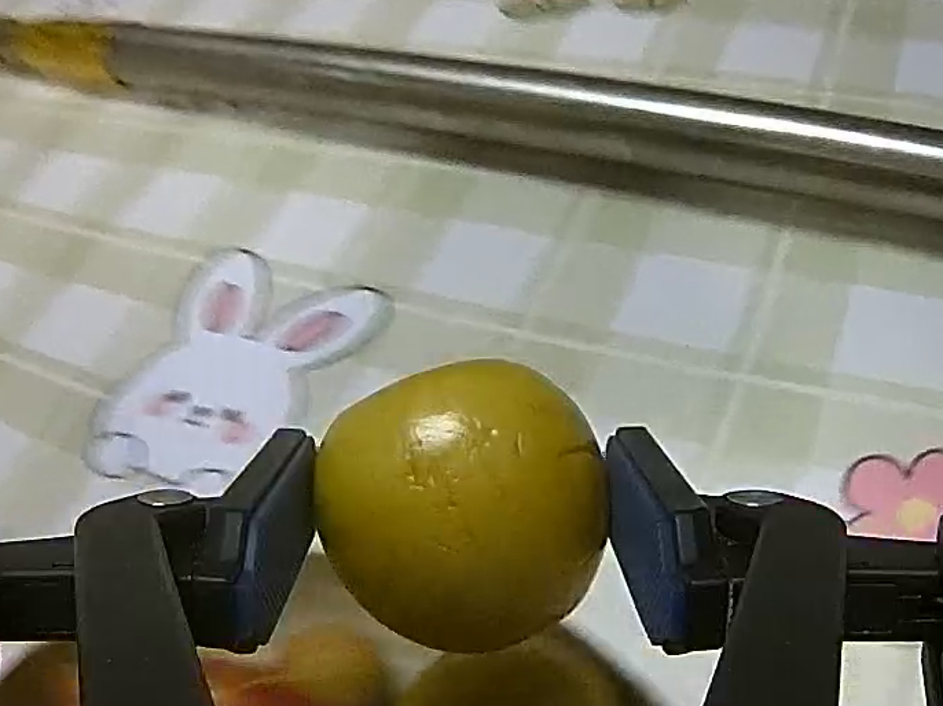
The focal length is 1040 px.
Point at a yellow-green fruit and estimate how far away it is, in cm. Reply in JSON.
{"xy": [458, 482], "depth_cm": 13.1}
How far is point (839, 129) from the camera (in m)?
0.291
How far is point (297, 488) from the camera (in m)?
0.132
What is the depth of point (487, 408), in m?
0.137
